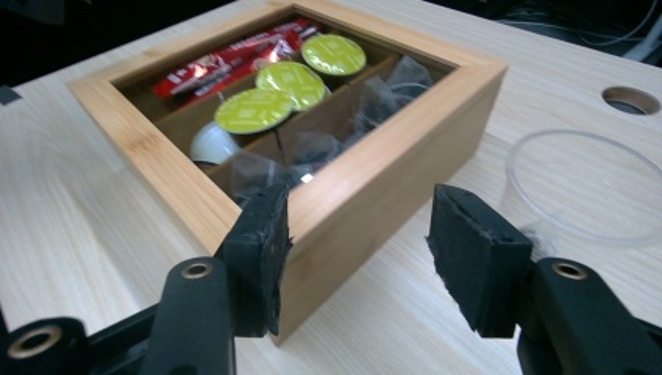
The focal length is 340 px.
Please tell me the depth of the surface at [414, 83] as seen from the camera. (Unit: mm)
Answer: Maybe 253 mm.
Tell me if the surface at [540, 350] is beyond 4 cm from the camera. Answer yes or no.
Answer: Yes
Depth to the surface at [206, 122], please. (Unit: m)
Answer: The surface at [206, 122] sits about 0.256 m away.
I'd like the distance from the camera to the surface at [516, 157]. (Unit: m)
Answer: 0.171 m.
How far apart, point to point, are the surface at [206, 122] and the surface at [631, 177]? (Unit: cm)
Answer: It comes to 26.2 cm.
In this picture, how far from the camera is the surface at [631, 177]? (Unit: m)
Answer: 0.166 m from the camera.
